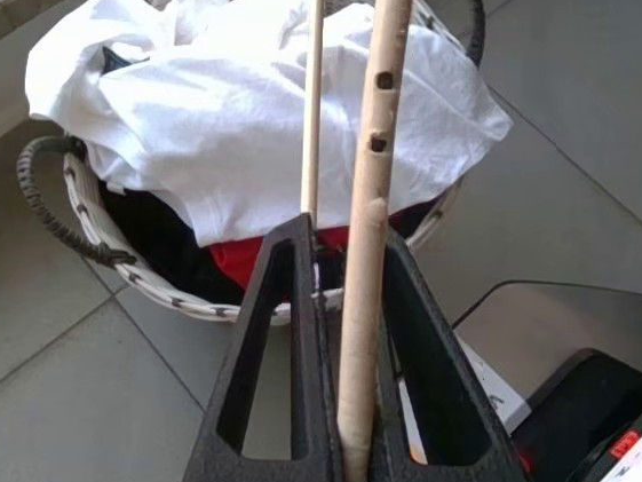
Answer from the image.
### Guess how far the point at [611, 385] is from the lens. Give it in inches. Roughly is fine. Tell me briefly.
I'd estimate 28 inches.

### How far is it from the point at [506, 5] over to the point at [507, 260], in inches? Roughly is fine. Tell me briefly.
My estimate is 17 inches.

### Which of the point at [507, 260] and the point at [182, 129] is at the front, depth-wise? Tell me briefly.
The point at [182, 129] is closer.

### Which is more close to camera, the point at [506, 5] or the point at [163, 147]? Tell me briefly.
Closer: the point at [163, 147]

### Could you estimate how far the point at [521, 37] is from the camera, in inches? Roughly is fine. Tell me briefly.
Approximately 46 inches.

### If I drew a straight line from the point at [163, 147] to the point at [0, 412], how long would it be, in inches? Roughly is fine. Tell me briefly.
Straight line: 19 inches.

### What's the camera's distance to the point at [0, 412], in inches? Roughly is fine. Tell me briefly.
Estimated at 36 inches.

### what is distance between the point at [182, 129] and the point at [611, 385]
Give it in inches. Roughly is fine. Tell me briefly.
18 inches

